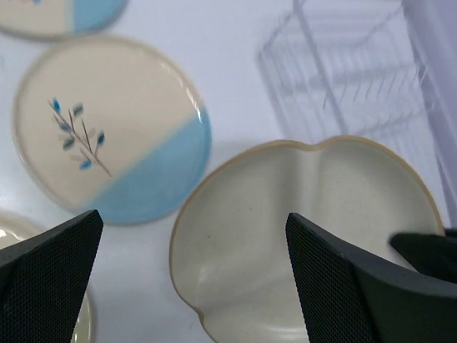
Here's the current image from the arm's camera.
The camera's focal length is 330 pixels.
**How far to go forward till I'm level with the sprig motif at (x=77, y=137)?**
159 mm

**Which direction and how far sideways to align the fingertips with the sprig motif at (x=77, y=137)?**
125 mm left

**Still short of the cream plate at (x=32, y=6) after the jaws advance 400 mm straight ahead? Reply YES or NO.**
NO

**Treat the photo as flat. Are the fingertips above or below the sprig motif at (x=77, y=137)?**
below

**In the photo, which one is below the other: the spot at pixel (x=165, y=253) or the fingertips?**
the spot at pixel (x=165, y=253)

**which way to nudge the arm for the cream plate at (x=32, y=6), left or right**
left

